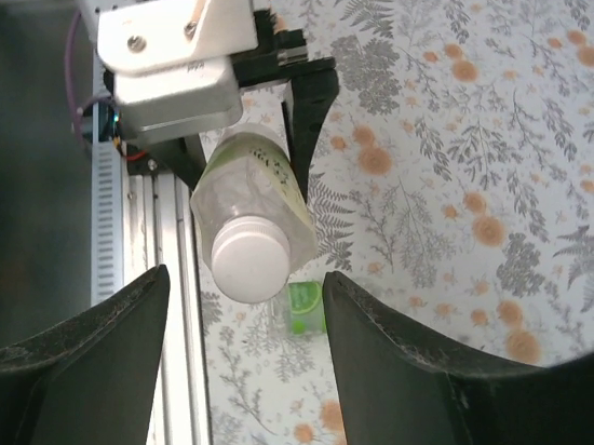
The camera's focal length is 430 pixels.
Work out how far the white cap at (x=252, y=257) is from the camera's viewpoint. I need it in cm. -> 15.2 cm
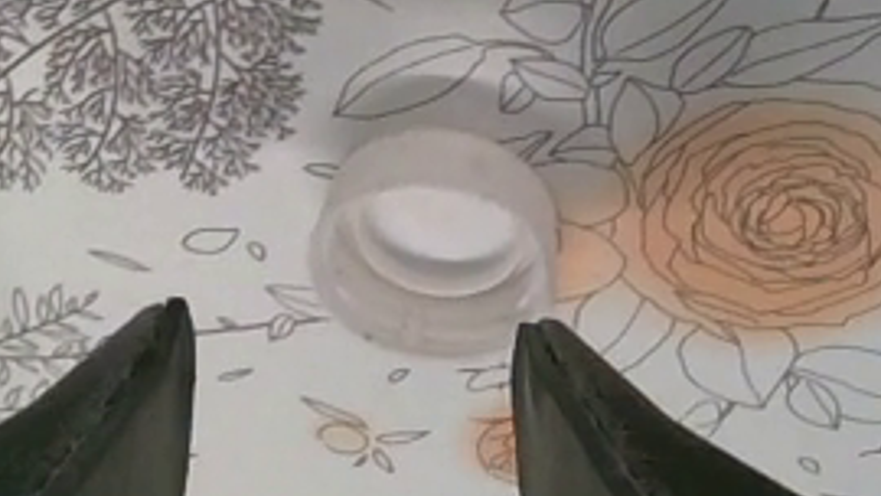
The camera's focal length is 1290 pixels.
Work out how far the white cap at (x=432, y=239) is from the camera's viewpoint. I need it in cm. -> 16.8 cm
